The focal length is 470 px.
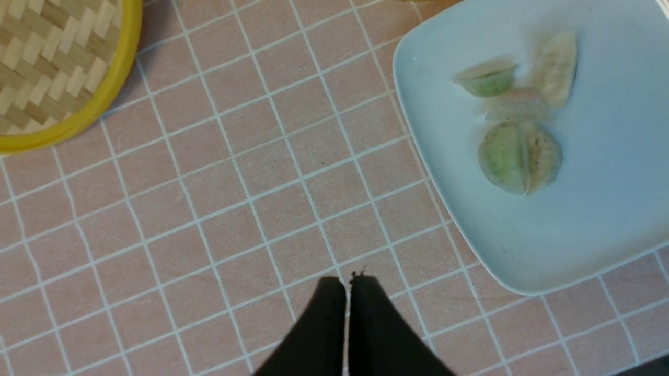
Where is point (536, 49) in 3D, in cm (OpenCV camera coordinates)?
(16.4, -11.9, 39.0)

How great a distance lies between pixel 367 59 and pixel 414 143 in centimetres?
8.2

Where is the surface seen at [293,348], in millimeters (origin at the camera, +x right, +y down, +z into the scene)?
(-7, 27, 82)

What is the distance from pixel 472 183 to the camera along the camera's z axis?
0.38 meters

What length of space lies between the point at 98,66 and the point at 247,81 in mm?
120

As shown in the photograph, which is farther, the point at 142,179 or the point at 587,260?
the point at 142,179

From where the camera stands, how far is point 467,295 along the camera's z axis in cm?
38.0

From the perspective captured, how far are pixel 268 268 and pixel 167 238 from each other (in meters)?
0.09

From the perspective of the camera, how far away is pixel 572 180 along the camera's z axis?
380 millimetres

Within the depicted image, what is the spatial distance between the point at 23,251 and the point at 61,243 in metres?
0.03

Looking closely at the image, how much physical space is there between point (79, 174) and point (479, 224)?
338mm

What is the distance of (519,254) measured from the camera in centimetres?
37.6

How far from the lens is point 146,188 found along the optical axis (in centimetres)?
40.2

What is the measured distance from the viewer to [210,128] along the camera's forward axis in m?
0.40

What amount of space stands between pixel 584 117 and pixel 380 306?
0.35 m

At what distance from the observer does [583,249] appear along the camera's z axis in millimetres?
376

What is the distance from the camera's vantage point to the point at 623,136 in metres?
0.38

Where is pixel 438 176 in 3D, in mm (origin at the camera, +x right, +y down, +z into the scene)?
(81, -14, 378)

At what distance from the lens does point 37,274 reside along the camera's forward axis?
402 millimetres
